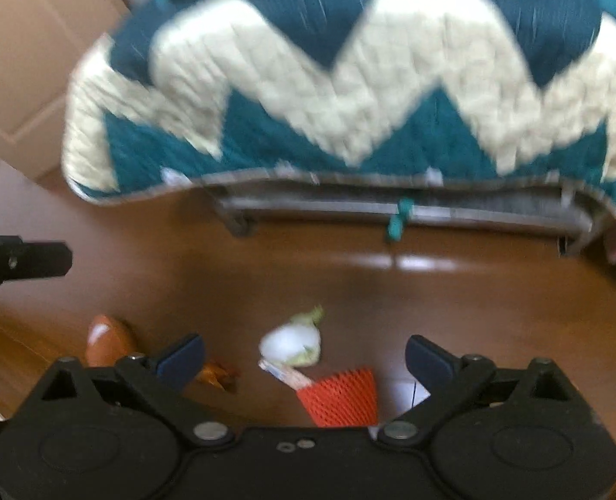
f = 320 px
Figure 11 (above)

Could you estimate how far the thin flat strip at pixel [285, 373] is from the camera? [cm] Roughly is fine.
roughly 44 cm
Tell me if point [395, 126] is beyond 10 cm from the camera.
yes
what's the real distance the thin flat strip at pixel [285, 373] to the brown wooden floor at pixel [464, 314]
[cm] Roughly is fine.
roughly 28 cm
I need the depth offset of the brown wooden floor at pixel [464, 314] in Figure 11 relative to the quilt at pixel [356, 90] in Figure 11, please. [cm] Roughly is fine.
roughly 22 cm
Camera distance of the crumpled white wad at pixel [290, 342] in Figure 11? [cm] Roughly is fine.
roughly 44 cm
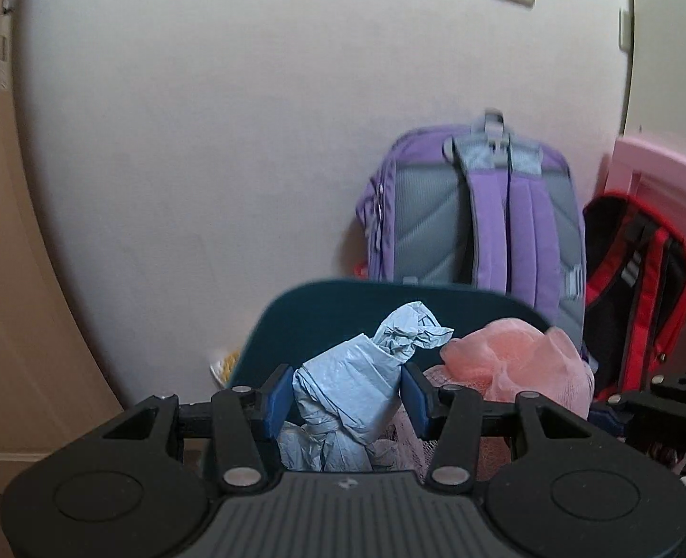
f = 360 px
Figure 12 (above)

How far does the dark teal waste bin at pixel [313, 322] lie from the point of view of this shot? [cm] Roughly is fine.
roughly 30 cm
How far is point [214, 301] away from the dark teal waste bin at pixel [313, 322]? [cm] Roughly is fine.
roughly 34 cm
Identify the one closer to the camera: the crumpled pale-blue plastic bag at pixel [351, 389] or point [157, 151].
the crumpled pale-blue plastic bag at pixel [351, 389]
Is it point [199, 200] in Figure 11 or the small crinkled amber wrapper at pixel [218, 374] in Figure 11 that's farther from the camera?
point [199, 200] in Figure 11
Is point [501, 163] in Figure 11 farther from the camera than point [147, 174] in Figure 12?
no
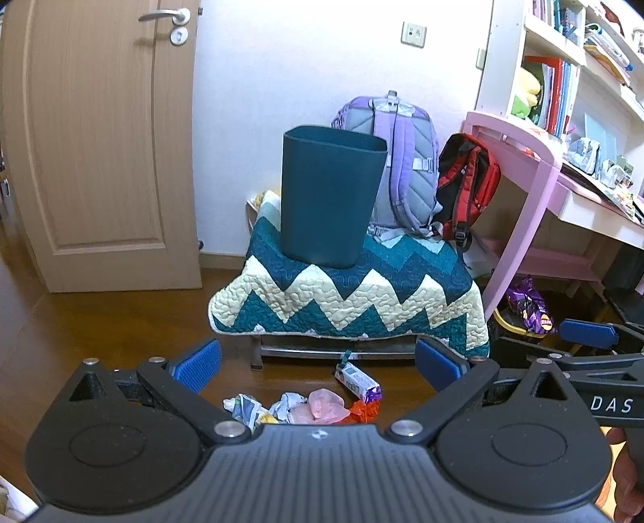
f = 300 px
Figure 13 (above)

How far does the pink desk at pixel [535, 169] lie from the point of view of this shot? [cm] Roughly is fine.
roughly 60 cm
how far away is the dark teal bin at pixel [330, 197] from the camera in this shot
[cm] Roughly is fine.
roughly 60 cm
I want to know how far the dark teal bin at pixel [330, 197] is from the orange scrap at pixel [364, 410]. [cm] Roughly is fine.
roughly 55 cm
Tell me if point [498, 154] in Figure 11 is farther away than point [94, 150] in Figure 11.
no
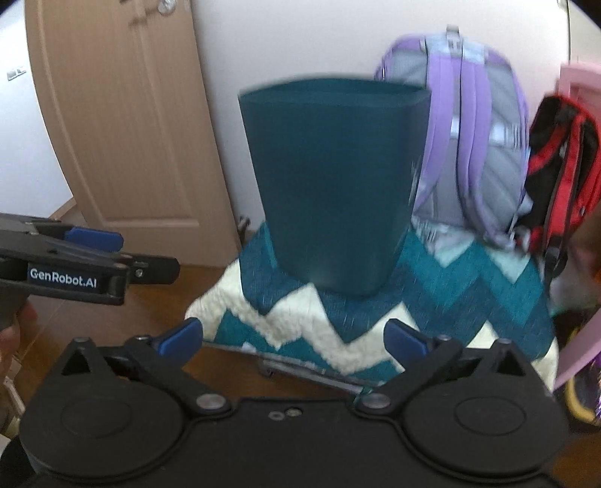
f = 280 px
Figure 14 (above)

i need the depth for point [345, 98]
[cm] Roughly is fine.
roughly 22 cm
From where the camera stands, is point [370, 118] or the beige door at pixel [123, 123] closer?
point [370, 118]
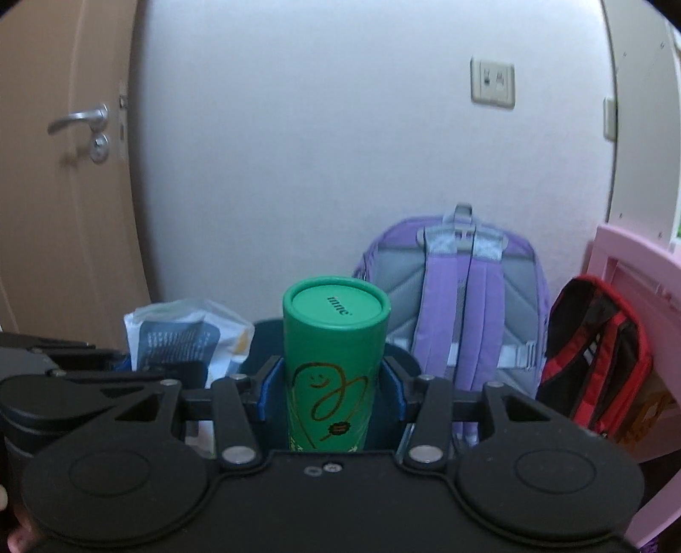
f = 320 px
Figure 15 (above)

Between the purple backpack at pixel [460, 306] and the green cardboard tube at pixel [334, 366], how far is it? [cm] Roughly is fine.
roughly 40 cm
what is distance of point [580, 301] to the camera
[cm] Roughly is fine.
roughly 45 cm
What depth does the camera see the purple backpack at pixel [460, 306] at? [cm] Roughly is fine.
roughly 46 cm
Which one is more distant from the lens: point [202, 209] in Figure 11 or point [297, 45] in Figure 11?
point [202, 209] in Figure 11
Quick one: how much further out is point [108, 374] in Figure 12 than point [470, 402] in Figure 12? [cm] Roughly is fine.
roughly 54 cm
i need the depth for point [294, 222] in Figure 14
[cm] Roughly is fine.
roughly 37 cm
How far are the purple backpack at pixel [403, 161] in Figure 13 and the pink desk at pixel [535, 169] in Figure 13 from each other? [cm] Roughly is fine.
roughly 39 cm
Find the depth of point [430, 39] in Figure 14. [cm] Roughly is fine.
roughly 39 cm
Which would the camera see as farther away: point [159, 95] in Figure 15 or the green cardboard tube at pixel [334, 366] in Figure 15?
point [159, 95] in Figure 15
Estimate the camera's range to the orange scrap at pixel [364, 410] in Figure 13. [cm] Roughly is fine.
roughly 74 cm
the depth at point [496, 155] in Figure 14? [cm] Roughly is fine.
roughly 41 cm
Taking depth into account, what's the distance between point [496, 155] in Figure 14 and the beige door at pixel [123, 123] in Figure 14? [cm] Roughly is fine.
roughly 99 cm
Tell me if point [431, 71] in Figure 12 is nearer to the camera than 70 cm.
yes
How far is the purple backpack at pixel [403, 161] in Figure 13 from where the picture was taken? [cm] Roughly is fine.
roughly 83 cm
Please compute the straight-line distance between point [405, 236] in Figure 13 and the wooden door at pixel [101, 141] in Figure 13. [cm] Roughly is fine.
roughly 101 cm
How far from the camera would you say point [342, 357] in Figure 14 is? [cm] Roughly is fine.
roughly 44 cm
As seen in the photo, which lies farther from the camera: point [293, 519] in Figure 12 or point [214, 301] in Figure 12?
point [214, 301] in Figure 12
